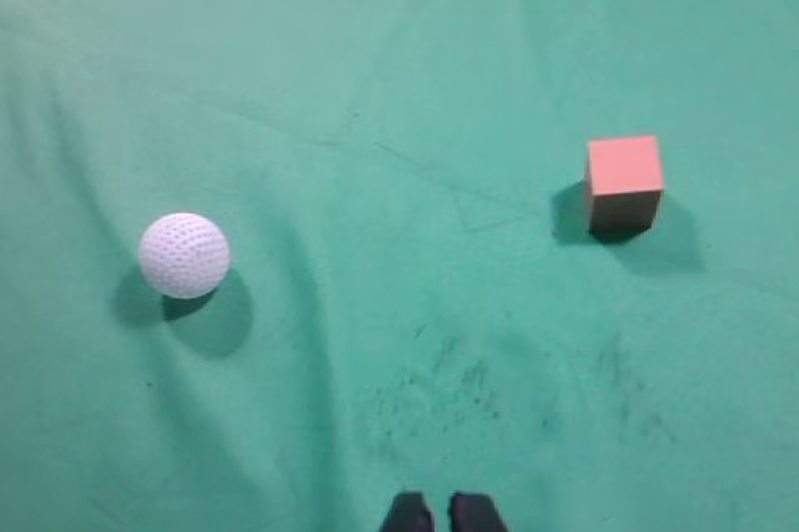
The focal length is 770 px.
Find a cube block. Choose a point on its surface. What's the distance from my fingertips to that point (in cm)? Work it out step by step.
Where the fingertips would meet: pixel (435, 494), depth ≈ 12.1 cm
Cube block: pixel (622, 165), depth ≈ 35.5 cm
Forward = object depth - fingertip depth = 35.5 - 12.1 = 23.4 cm
Right of the fingertips ≈ 8.4 cm
Down from the fingertips ≈ -10.2 cm
Distance = √(forward² + right² + down²) = √(23.4² + 8.4² + (-10.2)²) = 26.9 cm
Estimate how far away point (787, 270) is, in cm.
35.7
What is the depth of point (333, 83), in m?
0.433
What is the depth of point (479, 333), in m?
0.359
